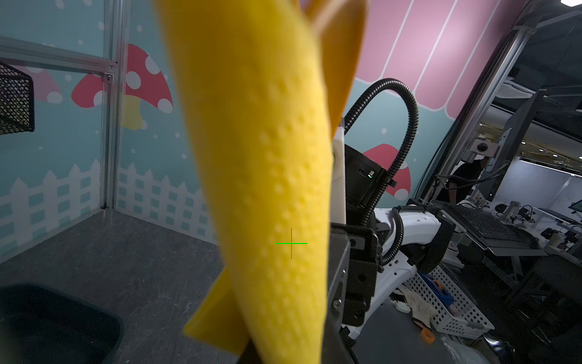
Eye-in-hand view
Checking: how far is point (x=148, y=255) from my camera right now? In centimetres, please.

approximately 58.8 cm

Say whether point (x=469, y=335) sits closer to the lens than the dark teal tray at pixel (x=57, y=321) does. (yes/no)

no

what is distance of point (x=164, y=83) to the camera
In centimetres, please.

approximately 61.3 cm

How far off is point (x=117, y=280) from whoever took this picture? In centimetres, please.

approximately 50.1 cm

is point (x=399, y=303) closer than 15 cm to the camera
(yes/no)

yes

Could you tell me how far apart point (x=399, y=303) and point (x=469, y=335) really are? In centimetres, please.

approximately 100.1 cm

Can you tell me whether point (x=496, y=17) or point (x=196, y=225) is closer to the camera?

point (x=496, y=17)

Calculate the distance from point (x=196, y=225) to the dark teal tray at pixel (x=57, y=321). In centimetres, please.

approximately 38.6 cm

